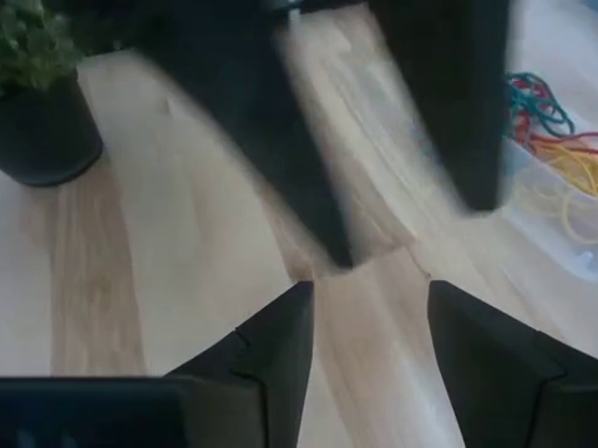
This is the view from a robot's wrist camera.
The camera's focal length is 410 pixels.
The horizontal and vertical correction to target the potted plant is 18.6 cm to the left and 4.1 cm up.
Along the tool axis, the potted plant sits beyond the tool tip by 13.1 cm.
